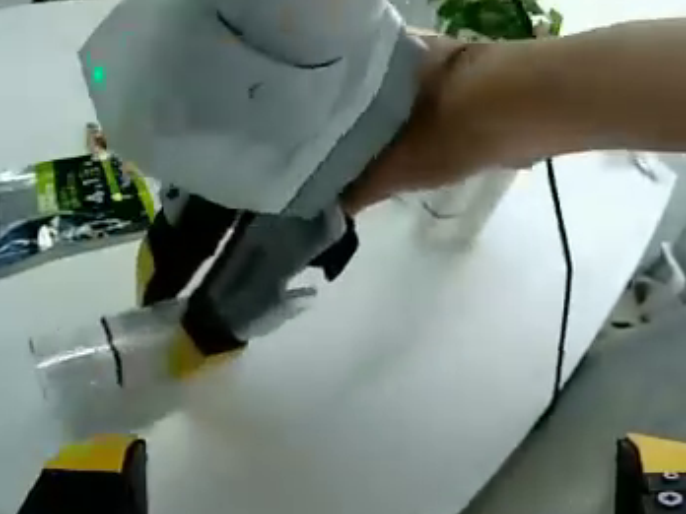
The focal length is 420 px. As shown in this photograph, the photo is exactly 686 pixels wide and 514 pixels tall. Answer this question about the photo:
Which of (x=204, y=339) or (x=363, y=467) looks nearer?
(x=204, y=339)

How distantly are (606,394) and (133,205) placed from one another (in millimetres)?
392

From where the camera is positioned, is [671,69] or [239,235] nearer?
[671,69]

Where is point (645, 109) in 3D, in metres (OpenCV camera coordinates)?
(0.089, -0.045, 0.094)

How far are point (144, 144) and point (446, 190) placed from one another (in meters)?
0.29

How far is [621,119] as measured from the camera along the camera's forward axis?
0.10m

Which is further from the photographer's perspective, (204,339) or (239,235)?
(204,339)

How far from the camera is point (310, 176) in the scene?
0.11 meters

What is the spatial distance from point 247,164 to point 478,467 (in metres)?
0.22

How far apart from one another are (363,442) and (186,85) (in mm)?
204

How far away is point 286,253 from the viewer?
13.7cm

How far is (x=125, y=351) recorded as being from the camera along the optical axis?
0.569 ft

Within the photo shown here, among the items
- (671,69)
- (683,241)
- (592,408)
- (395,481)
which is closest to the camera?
(671,69)

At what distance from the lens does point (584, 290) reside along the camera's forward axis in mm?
398

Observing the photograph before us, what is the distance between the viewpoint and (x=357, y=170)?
0.381 feet

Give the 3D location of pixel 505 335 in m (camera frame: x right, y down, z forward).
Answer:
(0.129, 0.063, 0.312)

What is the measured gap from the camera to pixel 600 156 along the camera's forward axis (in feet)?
3.07

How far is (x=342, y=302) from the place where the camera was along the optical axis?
0.29 metres

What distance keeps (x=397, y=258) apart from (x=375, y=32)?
0.896 ft

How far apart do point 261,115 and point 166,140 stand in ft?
0.06

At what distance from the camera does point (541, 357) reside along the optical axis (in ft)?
0.99

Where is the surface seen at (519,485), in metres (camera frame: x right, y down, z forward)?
(0.104, 0.141, 0.211)

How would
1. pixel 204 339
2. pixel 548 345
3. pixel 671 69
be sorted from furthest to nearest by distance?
pixel 548 345, pixel 204 339, pixel 671 69
